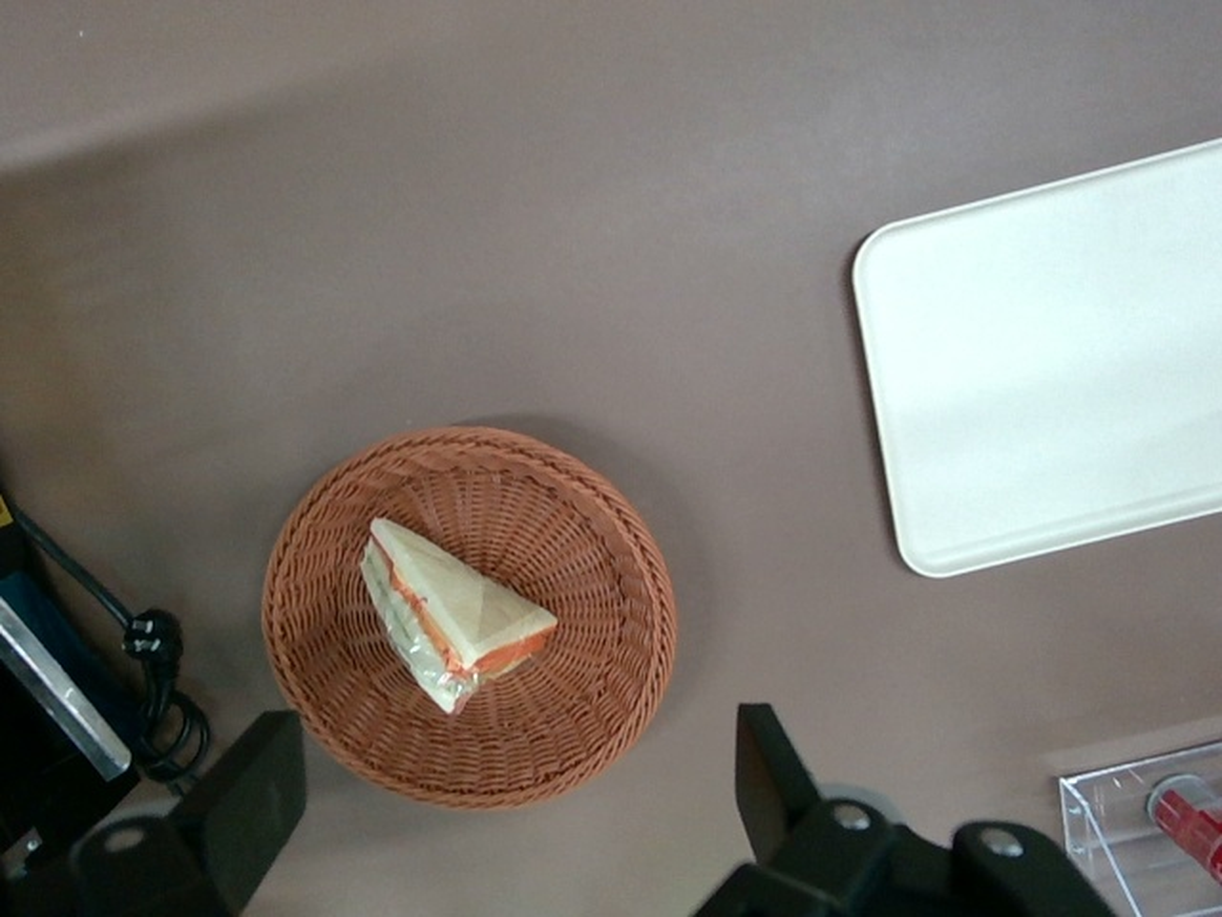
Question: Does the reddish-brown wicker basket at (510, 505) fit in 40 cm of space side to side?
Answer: Yes.

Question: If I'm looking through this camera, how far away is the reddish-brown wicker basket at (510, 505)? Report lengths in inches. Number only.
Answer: 21.3

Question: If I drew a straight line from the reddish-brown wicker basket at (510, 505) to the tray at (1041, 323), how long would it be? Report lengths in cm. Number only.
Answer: 40.3

